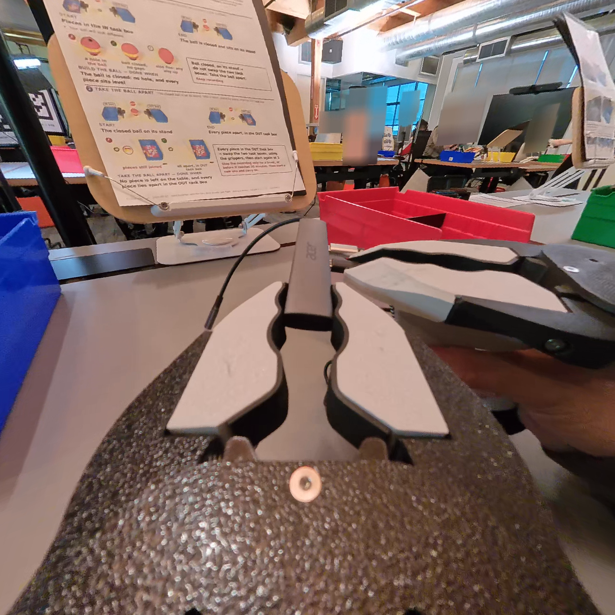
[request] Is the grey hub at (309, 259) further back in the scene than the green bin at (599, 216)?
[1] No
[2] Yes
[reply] [1] No
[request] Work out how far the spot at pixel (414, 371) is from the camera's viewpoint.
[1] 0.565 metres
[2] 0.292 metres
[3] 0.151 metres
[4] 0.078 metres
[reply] [4] 0.078 metres
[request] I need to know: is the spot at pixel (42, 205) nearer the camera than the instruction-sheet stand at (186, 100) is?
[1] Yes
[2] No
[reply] [2] No
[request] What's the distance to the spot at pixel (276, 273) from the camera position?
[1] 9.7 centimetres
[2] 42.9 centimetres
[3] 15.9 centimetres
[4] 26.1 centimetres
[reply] [2] 42.9 centimetres
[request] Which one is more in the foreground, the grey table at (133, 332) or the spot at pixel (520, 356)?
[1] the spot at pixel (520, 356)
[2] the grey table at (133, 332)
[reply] [1] the spot at pixel (520, 356)
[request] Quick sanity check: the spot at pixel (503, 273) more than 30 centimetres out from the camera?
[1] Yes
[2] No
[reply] [2] No
